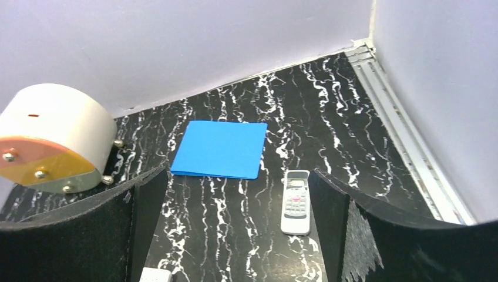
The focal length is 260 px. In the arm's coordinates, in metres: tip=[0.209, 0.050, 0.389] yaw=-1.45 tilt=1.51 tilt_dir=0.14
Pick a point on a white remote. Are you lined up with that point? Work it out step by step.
White remote: pixel (295, 221)
Where the gripper would land, going straight down: (306, 276)
Gap right in the image ~ -0.007 m
Gap up in the image ~ 0.093 m
Image right, in the arm's axes = (cos(yaw), sin(yaw)) = (cos(-1.45), sin(-1.45)) = (0.121, -0.993)
Image up, in the arm's axes = (-sin(yaw), cos(yaw)) = (0.993, 0.121)
Move = gap right * image right + gap up * image up = -0.007 * (0.121, -0.993) + 0.093 * (0.993, 0.121) = (0.092, 0.018) m
New position = tip + move = (0.209, 0.050) + (0.092, 0.018) = (0.301, 0.068) m
Length of the move = sqrt(0.092**2 + 0.018**2) = 0.094 m
Lined up (within 0.02 m)? 0.094 >= 0.02, so no
